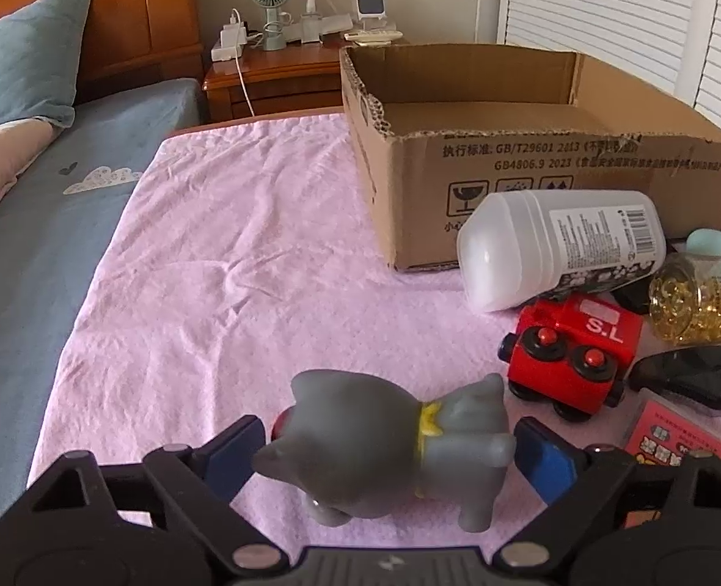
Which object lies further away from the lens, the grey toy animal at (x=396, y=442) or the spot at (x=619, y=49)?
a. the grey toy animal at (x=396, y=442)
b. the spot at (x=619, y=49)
b
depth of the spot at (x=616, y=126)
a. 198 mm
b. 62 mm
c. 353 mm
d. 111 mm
c
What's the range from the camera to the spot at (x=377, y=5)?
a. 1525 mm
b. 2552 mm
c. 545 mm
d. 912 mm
d
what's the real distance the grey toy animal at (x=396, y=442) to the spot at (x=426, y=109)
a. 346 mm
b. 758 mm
a
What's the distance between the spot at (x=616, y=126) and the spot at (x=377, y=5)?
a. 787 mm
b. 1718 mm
a
